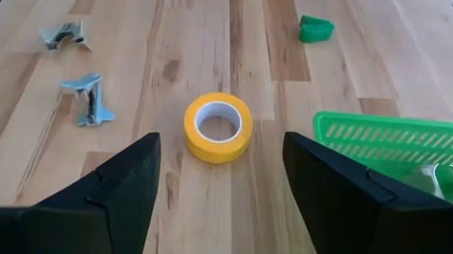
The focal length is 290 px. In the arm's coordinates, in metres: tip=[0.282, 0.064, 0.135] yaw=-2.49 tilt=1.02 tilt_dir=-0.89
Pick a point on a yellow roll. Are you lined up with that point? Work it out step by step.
Yellow roll: pixel (218, 127)
Going straight down, the gripper lands at: (220, 233)
Error right in the picture ≈ 0.001 m
Error up in the picture ≈ 0.096 m
Picture right, in the arm's axes = (cos(yaw), sin(yaw)) = (cos(-2.49), sin(-2.49)) = (-0.795, -0.606)
Picture up, in the arm's axes = (-sin(yaw), cos(yaw)) = (0.606, -0.795)
Move = error right × picture right + error up × picture up = 0.001 × (-0.795, -0.606) + 0.096 × (0.606, -0.795) = (0.057, -0.077) m
Goal = tip + move = (0.282, 0.064) + (0.057, -0.077) = (0.339, -0.013) m
Length of the move = √(0.057² + (-0.077)²) = 0.096 m
Lined up (within 0.02 m)? 0.096 ≥ 0.02, so no
